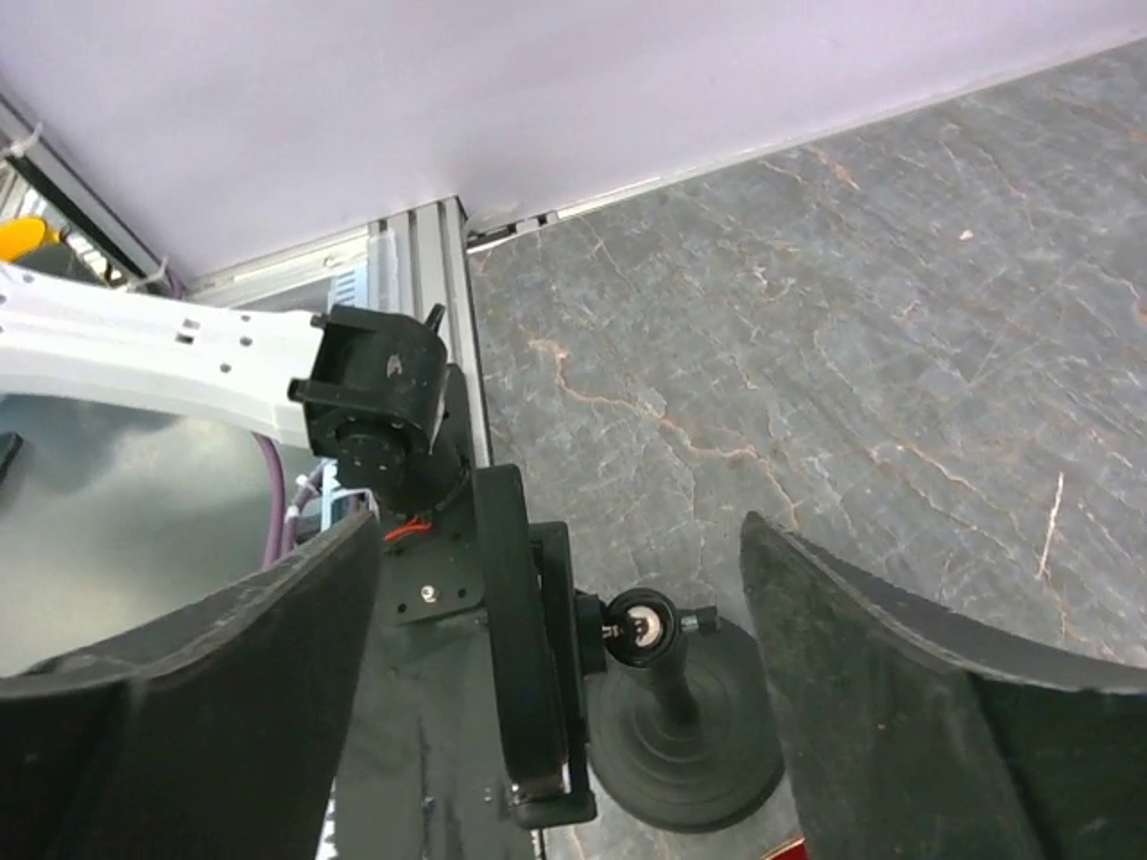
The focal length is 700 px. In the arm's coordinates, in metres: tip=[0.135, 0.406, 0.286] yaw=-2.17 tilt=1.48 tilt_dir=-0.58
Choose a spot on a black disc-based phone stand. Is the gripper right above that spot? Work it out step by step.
Black disc-based phone stand: pixel (690, 742)
Spot straight below the gripper: (675, 759)
Error right in the image ≈ 0.009 m
Error up in the image ≈ 0.008 m
Image right, in the arm's axes = (cos(yaw), sin(yaw)) = (cos(-2.17), sin(-2.17)) = (-0.564, -0.826)
Image up, in the arm's axes = (-sin(yaw), cos(yaw)) = (0.826, -0.564)
Move = error right * image right + error up * image up = 0.009 * (-0.564, -0.826) + 0.008 * (0.826, -0.564) = (0.002, -0.012) m
Target = tip + move = (0.135, 0.406) + (0.002, -0.012) = (0.137, 0.394) m
Distance to move = sqrt(0.002^2 + (-0.012)^2) = 0.012 m
Lined up (within 0.02 m)? 0.012 < 0.02, so yes
